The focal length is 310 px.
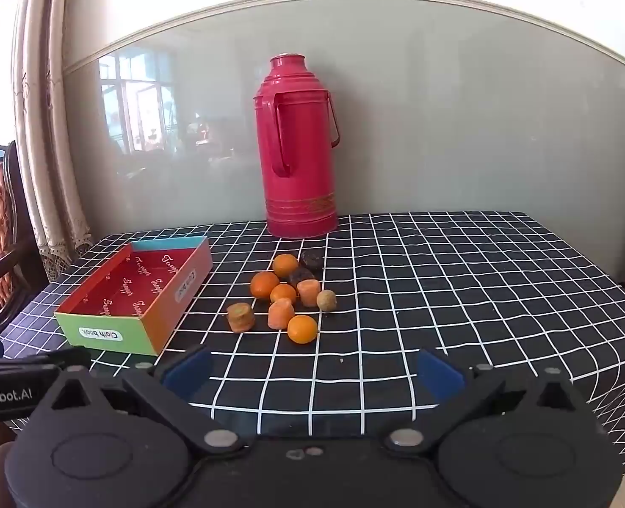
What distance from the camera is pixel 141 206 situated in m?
0.747

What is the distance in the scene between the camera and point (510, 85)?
0.565 meters

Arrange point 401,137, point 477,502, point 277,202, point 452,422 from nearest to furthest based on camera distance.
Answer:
point 477,502 < point 452,422 < point 277,202 < point 401,137

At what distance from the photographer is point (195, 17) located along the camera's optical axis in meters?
0.552

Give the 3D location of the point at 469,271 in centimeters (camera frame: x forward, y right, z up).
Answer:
(44.1, 23.9, -2.4)

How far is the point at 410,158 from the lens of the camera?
2.180 ft

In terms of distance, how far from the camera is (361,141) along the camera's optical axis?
2.163 feet

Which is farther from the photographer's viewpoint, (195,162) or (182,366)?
(195,162)

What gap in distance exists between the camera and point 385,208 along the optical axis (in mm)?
713

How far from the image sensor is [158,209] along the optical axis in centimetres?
74.7

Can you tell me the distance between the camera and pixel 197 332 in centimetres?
35.9

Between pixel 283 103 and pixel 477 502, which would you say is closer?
pixel 477 502

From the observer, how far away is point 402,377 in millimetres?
271

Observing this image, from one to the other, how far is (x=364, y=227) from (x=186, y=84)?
0.529 meters

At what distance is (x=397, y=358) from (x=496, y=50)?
28.51 inches

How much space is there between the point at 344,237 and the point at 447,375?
0.500 metres

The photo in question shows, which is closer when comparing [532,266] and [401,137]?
[532,266]

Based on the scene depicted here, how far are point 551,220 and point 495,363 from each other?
0.661 m

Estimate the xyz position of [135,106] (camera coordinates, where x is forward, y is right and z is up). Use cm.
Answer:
(64.2, -44.4, 38.0)

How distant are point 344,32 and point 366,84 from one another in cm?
13.3

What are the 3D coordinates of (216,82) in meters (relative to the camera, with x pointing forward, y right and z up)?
(0.621, -0.218, 0.393)

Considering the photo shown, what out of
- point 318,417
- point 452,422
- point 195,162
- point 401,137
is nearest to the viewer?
point 452,422

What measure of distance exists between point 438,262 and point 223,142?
526mm
